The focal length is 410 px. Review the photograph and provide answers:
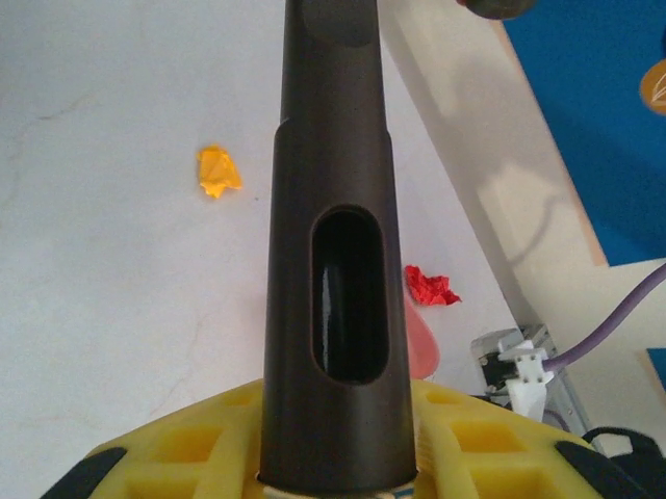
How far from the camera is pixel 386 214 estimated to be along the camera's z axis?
0.239ft

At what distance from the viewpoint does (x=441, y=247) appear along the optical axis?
555mm

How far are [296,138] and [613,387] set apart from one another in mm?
716

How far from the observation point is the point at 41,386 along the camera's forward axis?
0.290 meters

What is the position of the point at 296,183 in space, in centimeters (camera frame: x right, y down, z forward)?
(-0.7, -1.2, 7.3)

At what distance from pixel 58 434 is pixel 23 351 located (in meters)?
0.064

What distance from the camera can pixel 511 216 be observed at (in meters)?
0.623

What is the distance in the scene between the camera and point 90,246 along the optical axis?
326 millimetres

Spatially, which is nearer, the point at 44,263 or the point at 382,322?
the point at 382,322

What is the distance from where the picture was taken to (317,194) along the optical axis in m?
0.071

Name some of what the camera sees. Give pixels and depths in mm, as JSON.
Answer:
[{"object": "brush handle", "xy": [297, 312], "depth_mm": 67}]

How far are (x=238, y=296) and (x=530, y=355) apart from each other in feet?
0.820

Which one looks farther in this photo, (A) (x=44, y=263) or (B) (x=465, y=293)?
(B) (x=465, y=293)

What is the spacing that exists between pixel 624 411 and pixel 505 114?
476 millimetres

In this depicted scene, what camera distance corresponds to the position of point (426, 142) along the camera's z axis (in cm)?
58.6

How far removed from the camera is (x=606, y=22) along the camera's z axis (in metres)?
0.454

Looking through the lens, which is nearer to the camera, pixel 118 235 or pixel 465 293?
pixel 118 235

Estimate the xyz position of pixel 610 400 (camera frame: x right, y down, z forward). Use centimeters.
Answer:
(42.2, 23.2, 61.7)
